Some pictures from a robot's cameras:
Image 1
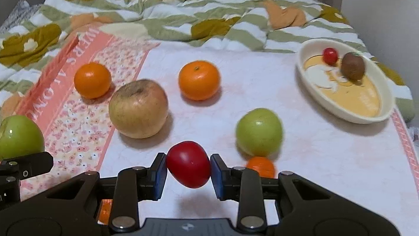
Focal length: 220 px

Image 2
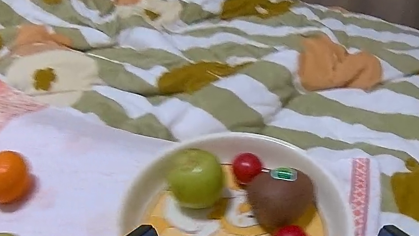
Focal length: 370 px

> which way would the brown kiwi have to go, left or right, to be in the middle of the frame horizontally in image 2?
left
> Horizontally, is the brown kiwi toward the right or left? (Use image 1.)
right
